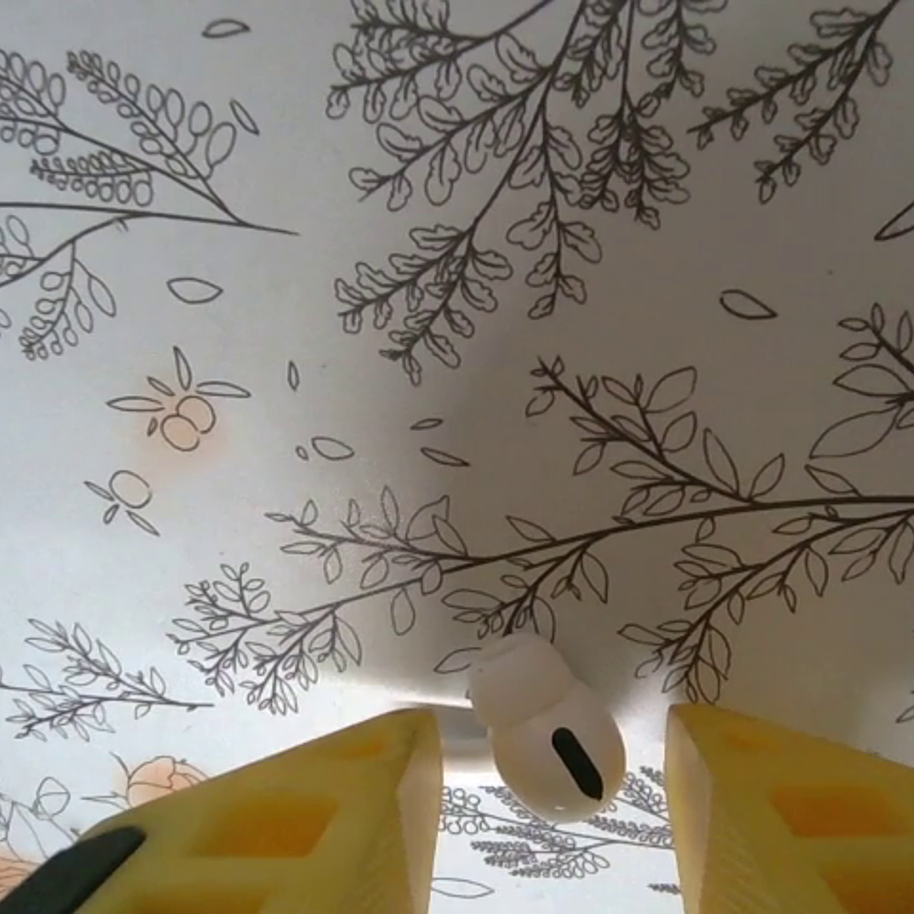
> Tell me how to nudge the arm so it's aiming right at the white plastic earbud. (in cm)
0.0 cm left, 0.5 cm up
> How far does the white plastic earbud lie from the point of view of this shot in cm?
8.7 cm
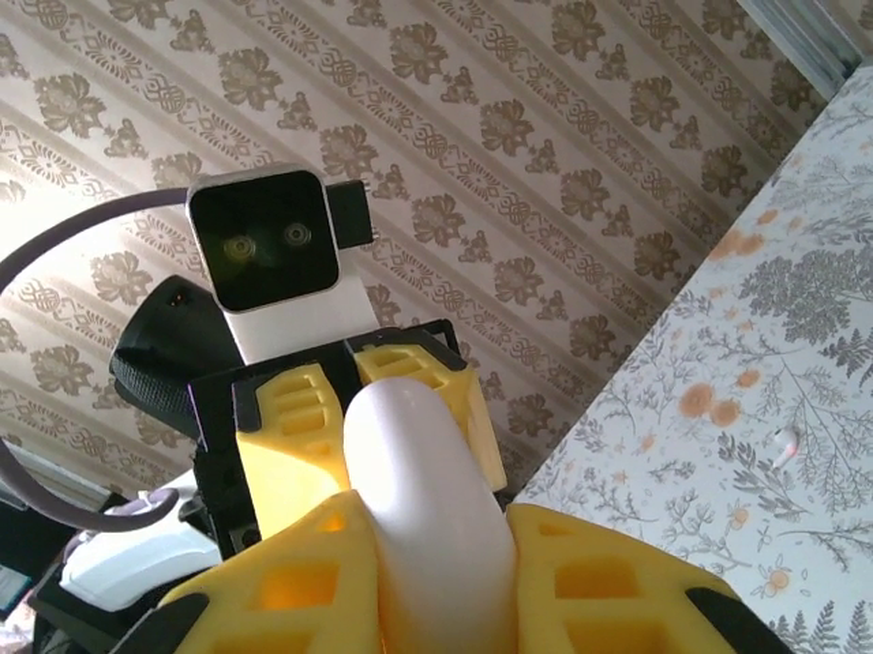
> How far does the white plastic earbud lie from the point of view of this shot in cm?
43.3 cm
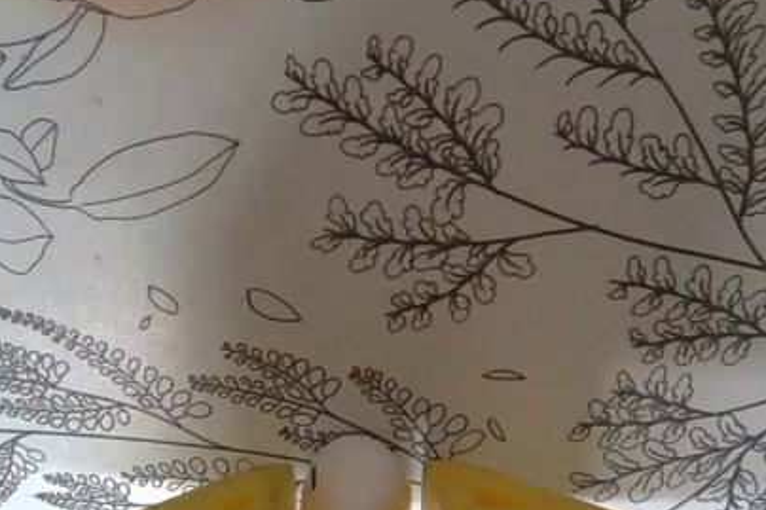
> How far does the white plastic earbud lie from the point of view of this shot in cm?
9.2 cm
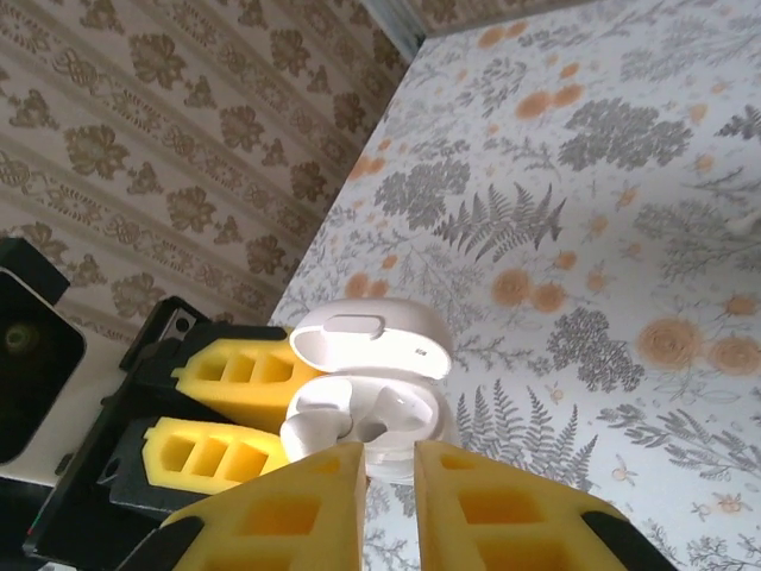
> How far does the charging case seen at (382, 350) lie from the point of view of this shot in cm?
11.5 cm
